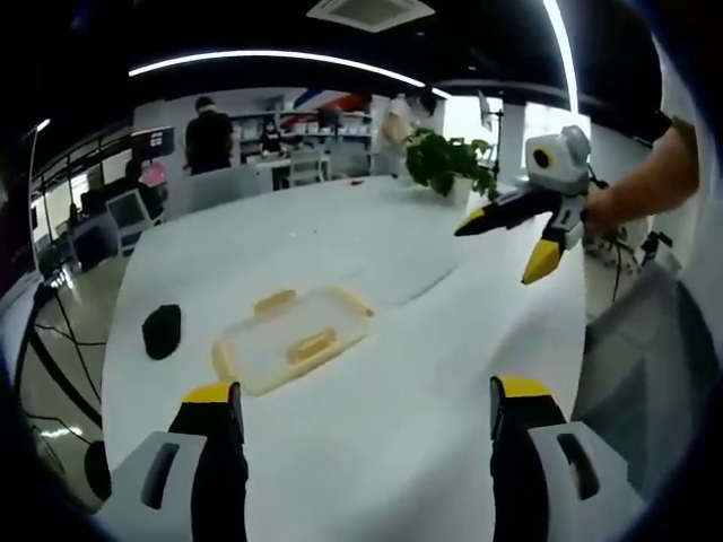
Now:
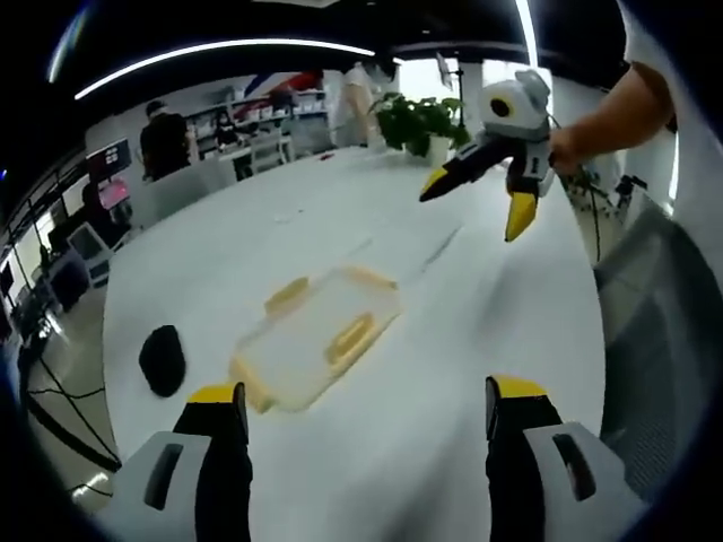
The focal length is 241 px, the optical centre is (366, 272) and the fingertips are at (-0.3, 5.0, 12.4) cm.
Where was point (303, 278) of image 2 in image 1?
[291, 290]
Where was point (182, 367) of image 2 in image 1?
[177, 339]
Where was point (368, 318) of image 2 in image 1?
[332, 334]
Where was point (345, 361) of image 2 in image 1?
[304, 365]
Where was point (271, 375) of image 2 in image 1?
[241, 362]
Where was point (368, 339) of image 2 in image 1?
[330, 352]
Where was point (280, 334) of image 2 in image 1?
[260, 332]
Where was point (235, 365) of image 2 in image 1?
[217, 347]
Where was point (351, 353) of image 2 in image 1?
[312, 360]
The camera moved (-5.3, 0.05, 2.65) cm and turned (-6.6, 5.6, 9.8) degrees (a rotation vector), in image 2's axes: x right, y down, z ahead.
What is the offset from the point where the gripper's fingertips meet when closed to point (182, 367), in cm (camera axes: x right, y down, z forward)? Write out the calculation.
Same point in image 1: (177, 339)
Lens distortion: too large to triangulate
Depth by eye ≈ 19.4 cm
Right of the camera ≈ -20.7 cm
Down from the camera ≈ 10.7 cm
Offset = (right, down, depth) − fingertips = (-20.7, 10.7, 19.4) − (-0.3, 5.0, 12.4) = (-20.4, 5.7, 7.0) cm
If I closed now, would that point be between the fingertips? no
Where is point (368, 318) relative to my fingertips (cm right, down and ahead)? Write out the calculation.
Same point in image 1: (332, 334)
Lens distortion: small
With the camera's turn undone = (332, 334) rotated by (6.6, -5.6, -9.8) degrees = (317, 313)
Parallax in x = 317 − 368 = -51 px
Pixels from centre = 317 − 366 = -49 px
Depth = (focal length × move right − pixels from centre × move ahead) / parallax = (241 × (-5.3) − (-49) × 2.65) / (-51) = (-1277.3 − (-129.85)) / (-51) = -1147.45 / (-51) = 22.5 cm
Right of the camera = (x − centre x) × depth / focal length = (368 − 366) × 22.5 / 241 = 0.2 cm
Down from the camera = (y − centre y) × depth / focal length = (318 − 272) × 22.5 / 241 = 4.3 cm
Offset = (right, down, depth) − fingertips = (0.2, 4.3, 22.5) − (-0.3, 5.0, 12.4) = (0.5, -0.7, 10.1) cm
If I closed now, would that point be between the fingertips? no
